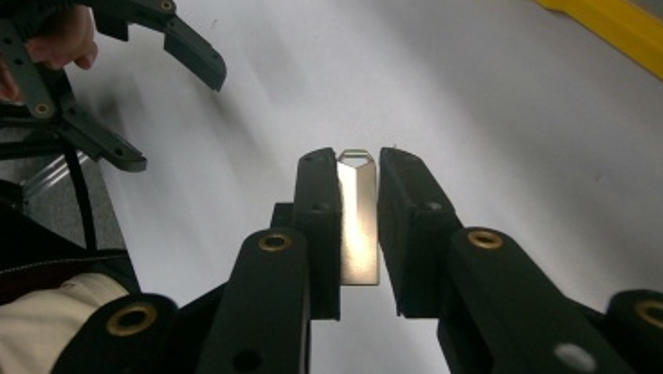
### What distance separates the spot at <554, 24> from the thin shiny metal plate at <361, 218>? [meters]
Approximately 0.197 meters.

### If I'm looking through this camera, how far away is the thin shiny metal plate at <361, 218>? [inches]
Depth: 3.8 inches.

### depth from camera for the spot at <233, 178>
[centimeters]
25.0 centimeters.

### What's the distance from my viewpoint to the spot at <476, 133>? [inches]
Roughly 8.3 inches.

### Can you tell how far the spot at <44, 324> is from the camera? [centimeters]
I'd estimate 27.7 centimeters.

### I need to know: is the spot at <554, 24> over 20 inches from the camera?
No

